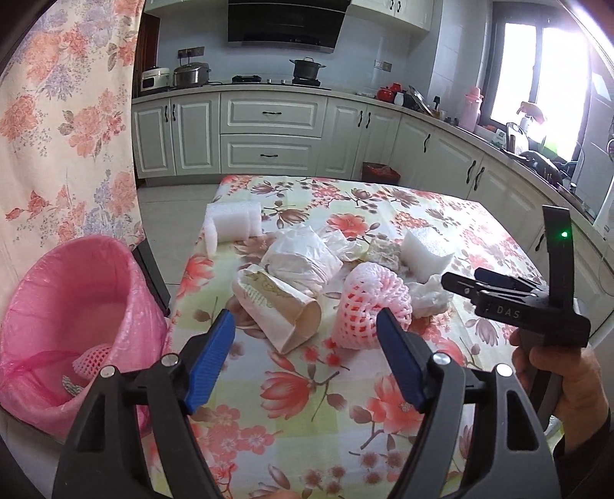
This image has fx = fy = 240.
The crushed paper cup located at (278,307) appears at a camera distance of 24 centimeters.
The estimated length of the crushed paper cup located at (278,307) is 10 centimeters.
